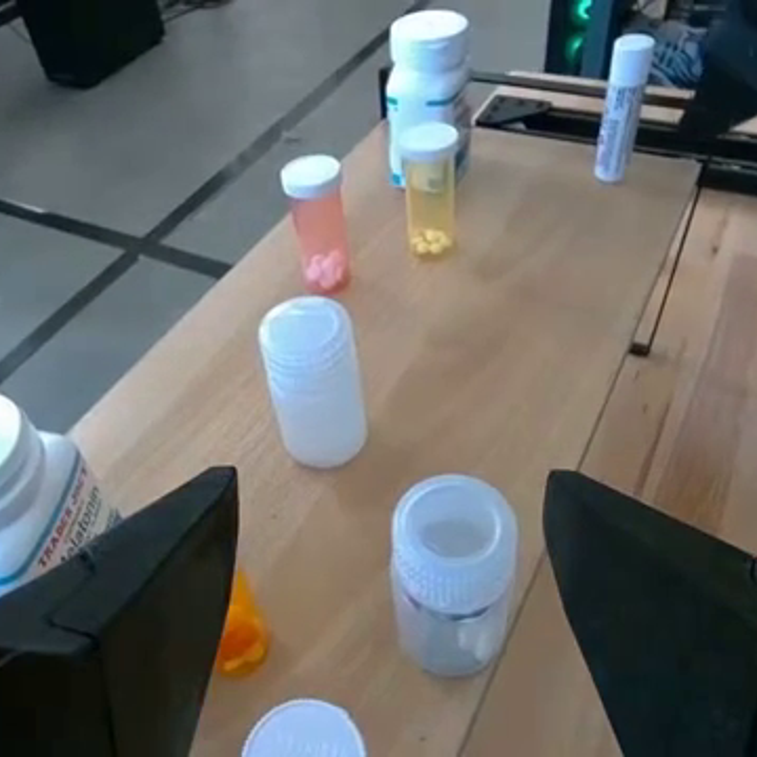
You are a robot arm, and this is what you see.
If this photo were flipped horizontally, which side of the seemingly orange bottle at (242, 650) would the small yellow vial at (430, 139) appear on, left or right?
left
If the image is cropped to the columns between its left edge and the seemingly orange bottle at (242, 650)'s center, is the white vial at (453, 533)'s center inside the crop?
no
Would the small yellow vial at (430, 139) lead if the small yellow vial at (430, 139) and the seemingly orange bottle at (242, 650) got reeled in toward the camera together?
no
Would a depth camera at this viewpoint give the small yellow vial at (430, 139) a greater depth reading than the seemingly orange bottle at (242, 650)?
yes
